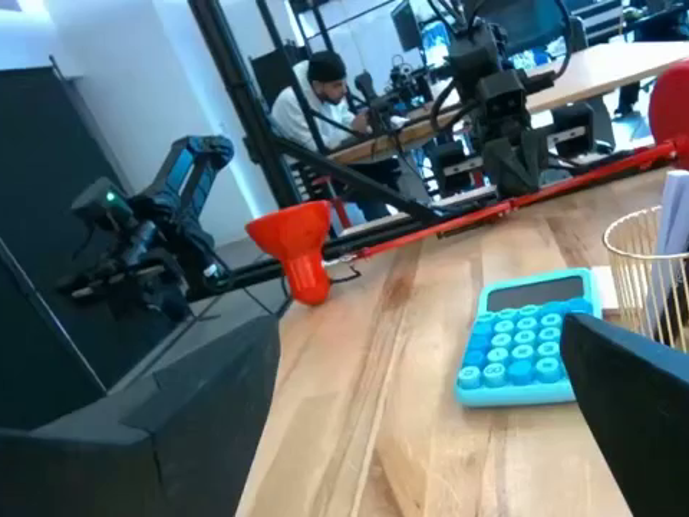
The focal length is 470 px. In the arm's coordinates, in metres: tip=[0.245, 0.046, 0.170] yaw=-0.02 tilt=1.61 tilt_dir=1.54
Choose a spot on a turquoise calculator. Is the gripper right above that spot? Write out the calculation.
Turquoise calculator: pixel (513, 371)
Spot straight below the gripper: below the image
Error right in the image ≈ 0.028 m
Error up in the image ≈ 0.203 m
Image right, in the arm's axes = (cos(yaw), sin(yaw)) = (cos(-0.02), sin(-0.02)) = (1.000, -0.020)
Image up, in the arm's axes = (-sin(yaw), cos(yaw)) = (0.020, 1.000)
Move = error right × image right + error up × image up = 0.028 × (1.000, -0.020) + 0.203 × (0.020, 1.000) = (0.032, 0.202) m
New position = tip + move = (0.245, 0.046) + (0.032, 0.202) = (0.277, 0.248) m
Length of the move = √(0.032² + 0.202²) = 0.205 m
Lined up (within 0.02 m)? 0.205 ≥ 0.02, so no
